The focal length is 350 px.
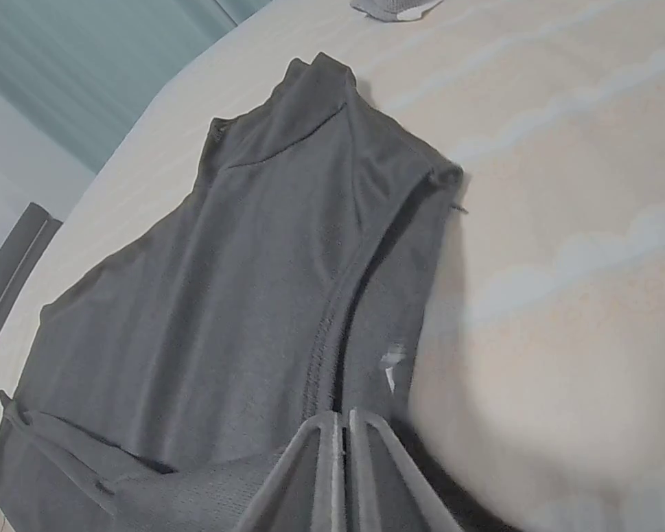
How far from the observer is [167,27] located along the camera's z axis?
1369 mm

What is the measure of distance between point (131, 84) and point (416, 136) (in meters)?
2.067

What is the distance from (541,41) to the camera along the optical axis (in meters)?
0.165

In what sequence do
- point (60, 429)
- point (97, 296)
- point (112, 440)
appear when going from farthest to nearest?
point (97, 296) > point (60, 429) > point (112, 440)

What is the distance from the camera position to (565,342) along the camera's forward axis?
96 millimetres

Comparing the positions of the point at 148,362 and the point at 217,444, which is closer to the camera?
the point at 217,444

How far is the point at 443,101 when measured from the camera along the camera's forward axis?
187 mm

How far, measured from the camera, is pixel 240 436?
0.136 metres

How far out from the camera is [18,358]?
0.479 m

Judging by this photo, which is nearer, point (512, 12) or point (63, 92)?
point (512, 12)

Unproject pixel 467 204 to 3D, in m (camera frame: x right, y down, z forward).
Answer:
(0.057, -0.026, 0.144)

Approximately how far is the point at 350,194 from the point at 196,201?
167 mm

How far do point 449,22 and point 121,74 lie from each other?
2.019m

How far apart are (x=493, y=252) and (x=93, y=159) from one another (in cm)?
277.6

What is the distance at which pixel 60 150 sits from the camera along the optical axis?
2.017 m

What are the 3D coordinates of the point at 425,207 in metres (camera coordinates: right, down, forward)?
(0.040, -0.025, 0.148)

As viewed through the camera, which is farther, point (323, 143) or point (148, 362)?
point (323, 143)

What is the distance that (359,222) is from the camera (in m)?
0.165

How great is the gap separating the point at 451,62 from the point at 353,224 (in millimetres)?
137

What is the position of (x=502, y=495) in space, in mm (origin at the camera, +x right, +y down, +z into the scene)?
(47, 65, 85)

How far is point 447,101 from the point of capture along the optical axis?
0.186 m

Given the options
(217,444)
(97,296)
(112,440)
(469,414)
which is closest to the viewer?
(469,414)

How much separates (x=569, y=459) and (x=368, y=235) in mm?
111
